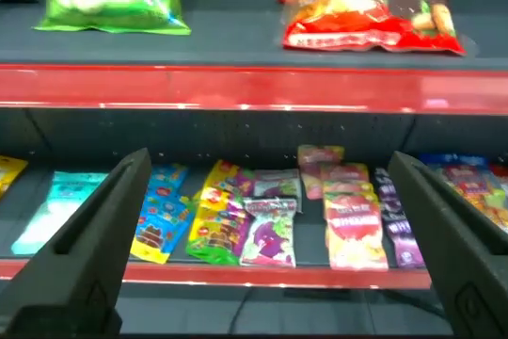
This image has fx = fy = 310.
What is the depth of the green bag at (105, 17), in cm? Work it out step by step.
True size: about 14.9 cm
Edge pixels: (42, 17), (182, 17)
Size in the image = 182 - 42 = 140 px
Distance = focal length * true size / size in the image = 310 * 14.9 / 140 = 33.0 cm
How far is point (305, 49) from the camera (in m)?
0.308
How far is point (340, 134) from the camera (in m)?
0.726
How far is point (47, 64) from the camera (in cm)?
29.3
